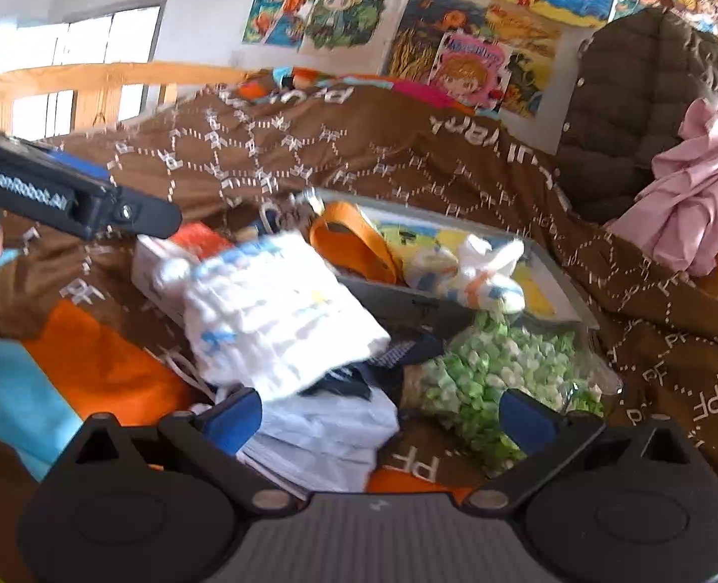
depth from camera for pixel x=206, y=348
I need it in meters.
0.194 m
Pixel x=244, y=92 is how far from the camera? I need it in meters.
0.877 m
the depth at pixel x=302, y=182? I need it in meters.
0.588 m
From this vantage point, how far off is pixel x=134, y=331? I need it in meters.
0.228 m
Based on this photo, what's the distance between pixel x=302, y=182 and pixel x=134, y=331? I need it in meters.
0.419 m
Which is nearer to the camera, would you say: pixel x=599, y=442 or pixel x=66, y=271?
pixel x=599, y=442
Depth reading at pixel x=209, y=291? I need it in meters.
0.211 m
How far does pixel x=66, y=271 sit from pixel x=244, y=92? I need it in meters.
0.831 m
